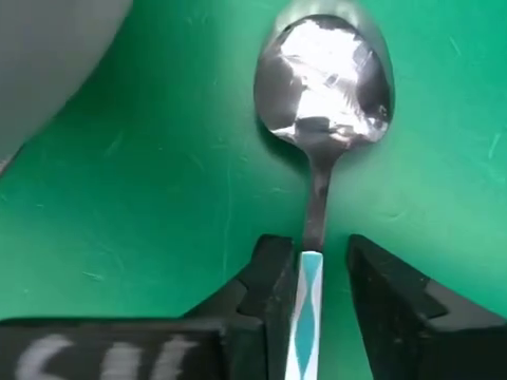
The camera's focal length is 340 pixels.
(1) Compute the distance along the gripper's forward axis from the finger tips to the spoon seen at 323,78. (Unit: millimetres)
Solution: 5mm ahead.
